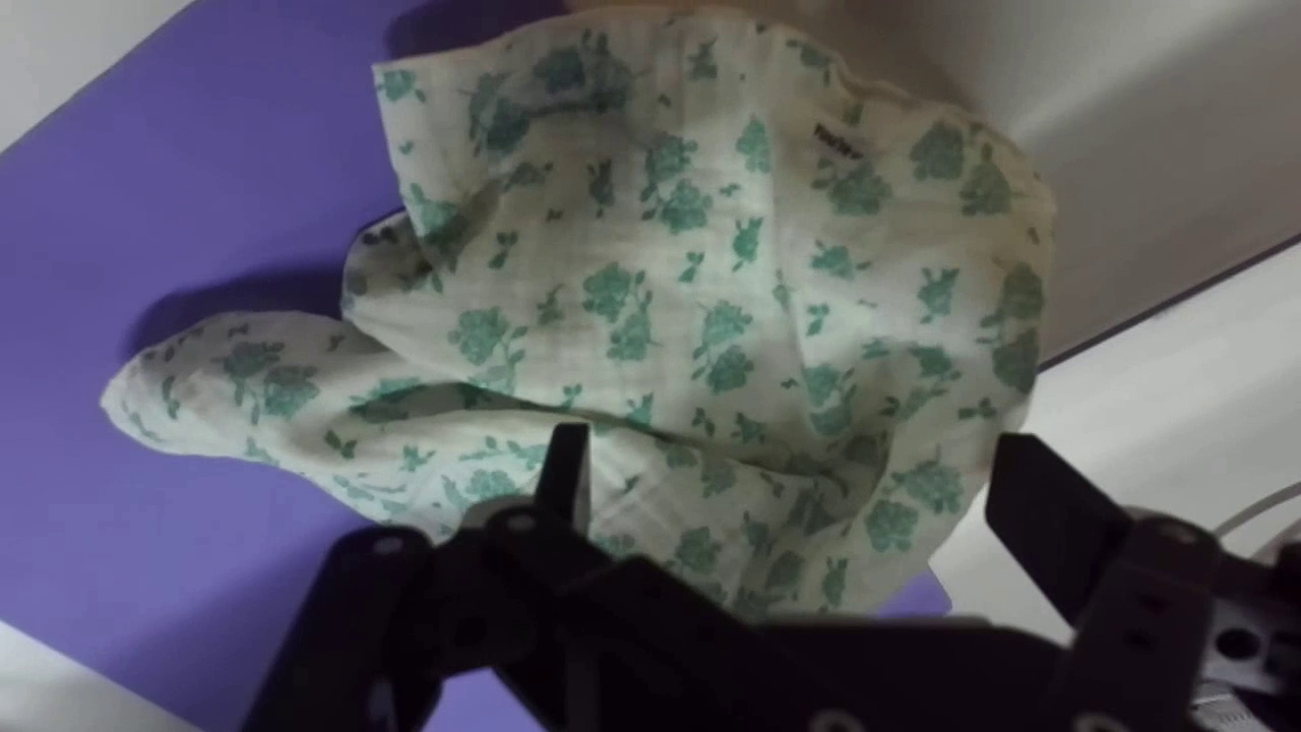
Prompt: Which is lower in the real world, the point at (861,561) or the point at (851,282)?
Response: The point at (851,282)

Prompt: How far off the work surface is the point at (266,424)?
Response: About 4.3 centimetres

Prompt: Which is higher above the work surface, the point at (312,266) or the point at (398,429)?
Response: The point at (398,429)

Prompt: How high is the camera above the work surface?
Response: About 20.3 centimetres

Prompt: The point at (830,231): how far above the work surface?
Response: About 4.2 centimetres

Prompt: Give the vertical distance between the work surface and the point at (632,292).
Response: About 2.4 centimetres

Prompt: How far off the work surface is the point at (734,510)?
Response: About 4.2 centimetres

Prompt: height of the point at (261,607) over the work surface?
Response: About 0.0 centimetres

